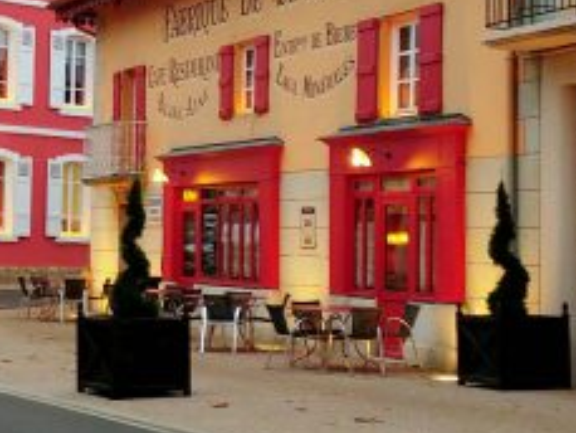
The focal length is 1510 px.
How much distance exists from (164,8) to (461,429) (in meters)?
14.6

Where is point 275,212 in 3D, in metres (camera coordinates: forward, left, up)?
(21.81, 0.18, 0.06)

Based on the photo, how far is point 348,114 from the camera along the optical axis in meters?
20.2

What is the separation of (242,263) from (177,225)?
2.50 meters

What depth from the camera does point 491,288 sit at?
17.3m

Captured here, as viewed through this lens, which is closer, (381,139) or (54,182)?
(381,139)

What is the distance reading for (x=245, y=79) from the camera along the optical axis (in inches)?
909

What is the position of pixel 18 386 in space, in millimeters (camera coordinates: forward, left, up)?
(15887, 2815, -1773)

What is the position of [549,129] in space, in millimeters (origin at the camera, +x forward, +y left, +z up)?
(16564, -2864, 951)

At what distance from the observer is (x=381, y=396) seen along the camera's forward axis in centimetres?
1523

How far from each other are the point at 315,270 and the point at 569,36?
21.0 feet

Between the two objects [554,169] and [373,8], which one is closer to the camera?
[554,169]

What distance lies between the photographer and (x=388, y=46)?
772 inches

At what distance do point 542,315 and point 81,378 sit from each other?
16.2 feet

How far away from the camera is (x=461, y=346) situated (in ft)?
54.0

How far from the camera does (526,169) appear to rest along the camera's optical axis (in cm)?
1688

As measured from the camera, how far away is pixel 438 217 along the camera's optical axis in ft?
59.4

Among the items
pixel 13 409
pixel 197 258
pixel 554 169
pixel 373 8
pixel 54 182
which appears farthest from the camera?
pixel 54 182

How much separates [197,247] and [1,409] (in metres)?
10.4

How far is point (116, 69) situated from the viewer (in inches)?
1090

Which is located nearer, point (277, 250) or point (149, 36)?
point (277, 250)

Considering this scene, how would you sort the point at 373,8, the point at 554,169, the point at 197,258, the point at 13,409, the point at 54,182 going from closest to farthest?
the point at 13,409 < the point at 554,169 < the point at 373,8 < the point at 197,258 < the point at 54,182

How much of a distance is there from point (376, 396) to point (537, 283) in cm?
258
